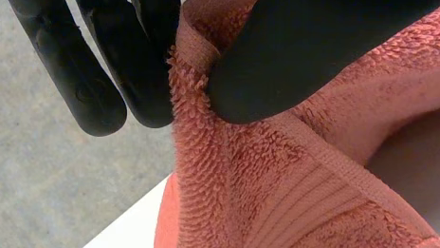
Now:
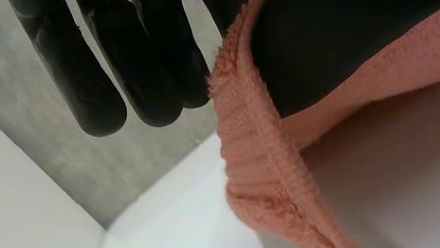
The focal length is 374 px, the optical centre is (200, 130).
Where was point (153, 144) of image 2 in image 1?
[73, 211]
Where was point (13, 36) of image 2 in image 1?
out of view
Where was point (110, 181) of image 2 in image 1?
out of view
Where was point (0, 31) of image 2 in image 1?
out of view
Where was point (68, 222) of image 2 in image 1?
out of view
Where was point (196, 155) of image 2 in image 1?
[120, 223]
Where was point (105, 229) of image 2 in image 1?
out of view
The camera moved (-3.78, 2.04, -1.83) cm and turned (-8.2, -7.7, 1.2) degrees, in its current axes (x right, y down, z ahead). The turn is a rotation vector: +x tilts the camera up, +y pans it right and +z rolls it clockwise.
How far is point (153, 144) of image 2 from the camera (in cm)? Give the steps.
In image 1: (73, 211)
Lens distortion: small
With the camera's turn undone = (73, 211) rotated by (8.2, 7.7, -1.2) degrees = (130, 156)
Shift in x = 130 - 153 = -23 px
Pixels from centre = 130 - 200 = -70 px
Depth = (focal length * move right - pixels from centre * move ahead) / shift = (374 * (-3.78) - (-70) * (-1.83)) / (-23) = (-1413.72 - 128.1) / (-23) = -1541.82 / (-23) = 67.0 cm
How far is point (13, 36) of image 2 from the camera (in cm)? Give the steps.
In image 1: out of view, so can't triangulate
Depth by eye ≈ 60.2 cm
